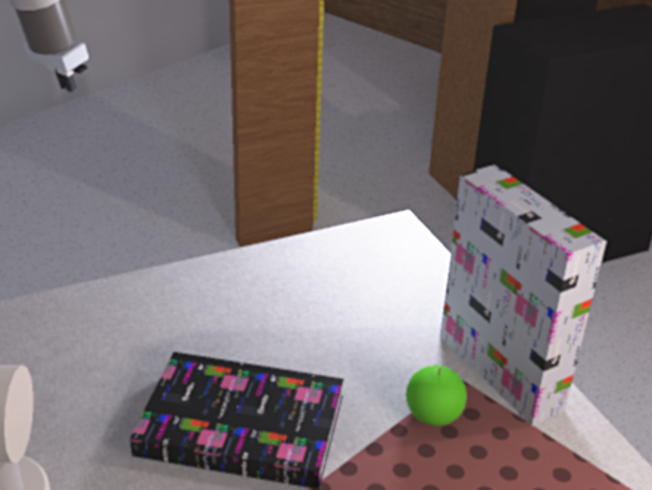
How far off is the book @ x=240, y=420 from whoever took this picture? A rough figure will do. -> Looks like 112 centimeters.
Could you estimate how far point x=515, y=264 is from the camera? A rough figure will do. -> Depth: 110 centimeters.
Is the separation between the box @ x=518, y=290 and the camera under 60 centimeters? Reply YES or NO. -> NO
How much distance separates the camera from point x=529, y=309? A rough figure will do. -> Roughly 111 centimeters from the viewpoint.
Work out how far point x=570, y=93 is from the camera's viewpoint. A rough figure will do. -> About 235 centimeters from the camera.
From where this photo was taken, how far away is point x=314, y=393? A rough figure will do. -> 116 centimeters.
